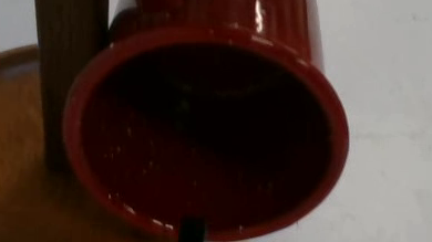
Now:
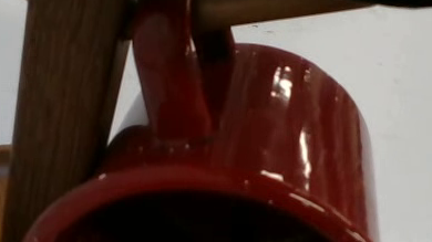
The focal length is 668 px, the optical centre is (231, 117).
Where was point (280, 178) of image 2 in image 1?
[236, 25]
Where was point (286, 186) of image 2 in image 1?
[244, 31]
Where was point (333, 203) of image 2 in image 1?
[282, 39]
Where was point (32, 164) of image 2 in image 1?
[56, 50]
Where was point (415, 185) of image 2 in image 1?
[375, 25]
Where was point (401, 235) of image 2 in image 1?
[364, 68]
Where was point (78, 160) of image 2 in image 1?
[89, 42]
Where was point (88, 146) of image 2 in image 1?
[94, 30]
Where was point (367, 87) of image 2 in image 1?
out of view
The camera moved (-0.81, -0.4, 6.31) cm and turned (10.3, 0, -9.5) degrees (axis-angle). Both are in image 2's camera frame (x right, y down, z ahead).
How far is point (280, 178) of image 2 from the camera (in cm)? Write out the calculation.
Match in image 1: (236, 25)
Lens distortion: small
Without the rotation = (236, 25) rotated by (-10.3, 0, 9.5) degrees = (241, 147)
Disparity in x = 241 - 280 = -39 px
Pixels from centre = 241 - 231 = 10 px
Depth = (focal length * move right - pixels from centre * move ahead) / disparity = (668 * (-0.81) - 10 * 6.31) / (-39) = (-541.08 - 63.1) / (-39) = -604.18 / (-39) = 15.5 cm
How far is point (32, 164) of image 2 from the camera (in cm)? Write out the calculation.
Match in image 1: (56, 50)
Lens distortion: small
Without the rotation = (56, 50) rotated by (-10.3, 0, 9.5) degrees = (60, 142)
Disparity in x = 60 - 32 = 28 px
Pixels from centre = 60 - 231 = -171 px
Depth = (focal length * move right - pixels from centre * move ahead) / disparity = (668 * (-0.81) - (-171) * 6.31) / 28 = (-541.08 - (-1079.01)) / 28 = 537.93 / 28 = 19.2 cm
